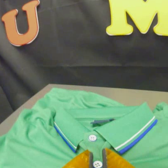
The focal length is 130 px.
the grey table at pixel [137, 97] observed depth - 12 inches
the green polo shirt at pixel [30, 150] vs the spot at [143, 35] nearer - The green polo shirt at pixel [30, 150]
line length the green polo shirt at pixel [30, 150] to the grey table at pixel [137, 97] - 10 inches
the spot at [86, 61] camera range - 26 inches
measured depth of the spot at [6, 30] - 27 inches
true distance the spot at [162, 18] to the spot at [33, 156] - 26 inches
the spot at [132, 11] depth (from camera) - 18 inches
the spot at [162, 18] depth value - 17 inches
